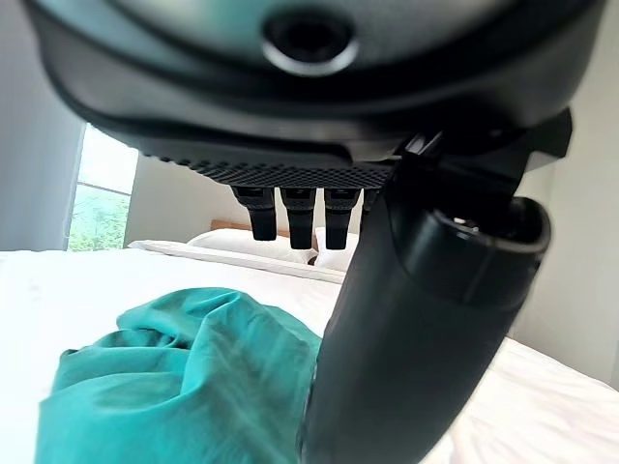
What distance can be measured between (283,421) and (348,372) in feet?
0.378

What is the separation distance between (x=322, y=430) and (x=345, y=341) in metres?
0.030

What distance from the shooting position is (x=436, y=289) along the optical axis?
0.055m

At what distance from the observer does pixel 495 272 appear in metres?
0.052

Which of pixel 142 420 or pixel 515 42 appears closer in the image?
pixel 515 42

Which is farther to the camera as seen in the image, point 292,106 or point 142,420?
point 142,420

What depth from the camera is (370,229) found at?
6.4 cm

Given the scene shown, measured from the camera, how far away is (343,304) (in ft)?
0.235

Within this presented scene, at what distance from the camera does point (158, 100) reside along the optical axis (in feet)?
0.167

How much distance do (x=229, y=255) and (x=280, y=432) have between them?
874 mm

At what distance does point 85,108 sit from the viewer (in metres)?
0.053

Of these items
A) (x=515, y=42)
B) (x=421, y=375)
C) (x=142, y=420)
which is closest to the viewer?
(x=515, y=42)

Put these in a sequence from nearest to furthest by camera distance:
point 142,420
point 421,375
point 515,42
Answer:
point 515,42 < point 421,375 < point 142,420

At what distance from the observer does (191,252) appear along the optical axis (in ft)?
2.974

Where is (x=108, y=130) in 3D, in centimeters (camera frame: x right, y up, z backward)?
(-4.1, 2.2, -5.6)

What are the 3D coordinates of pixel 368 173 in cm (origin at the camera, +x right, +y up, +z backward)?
(1.2, 1.8, -7.7)

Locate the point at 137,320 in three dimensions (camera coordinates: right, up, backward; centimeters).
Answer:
(-15.3, -6.3, -24.2)

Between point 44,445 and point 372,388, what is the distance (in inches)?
6.33

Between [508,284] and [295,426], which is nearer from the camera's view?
[508,284]

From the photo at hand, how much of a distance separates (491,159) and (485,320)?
31mm

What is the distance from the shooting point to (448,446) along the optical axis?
0.772 feet

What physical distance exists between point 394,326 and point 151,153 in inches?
2.48

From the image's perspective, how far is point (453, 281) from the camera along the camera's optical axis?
0.053m
